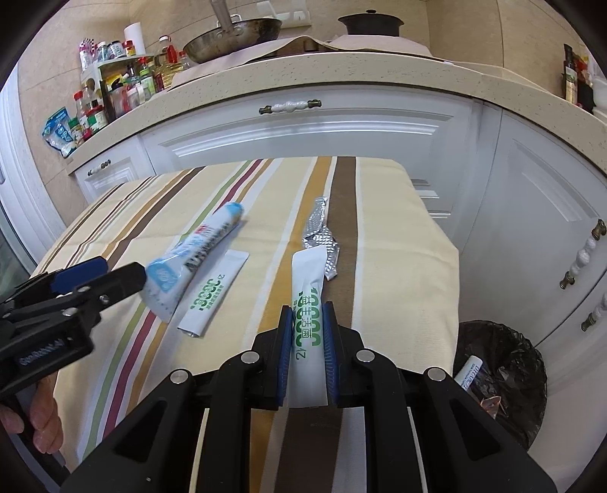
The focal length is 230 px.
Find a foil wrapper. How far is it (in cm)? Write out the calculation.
Location: (317, 233)
Endpoints: (302, 243), (333, 236)
Size in the image = sqrt((333 - 302)**2 + (243 - 236)**2) = 32 px
True size ~ 2.6 cm
Depth = focal length * true size / size in the image = 230 * 2.6 / 32 = 18.7 cm
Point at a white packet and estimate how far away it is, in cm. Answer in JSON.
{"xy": [306, 387], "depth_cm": 9.5}
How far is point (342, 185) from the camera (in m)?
0.278
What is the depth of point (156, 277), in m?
0.153
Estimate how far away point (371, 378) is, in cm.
6.6
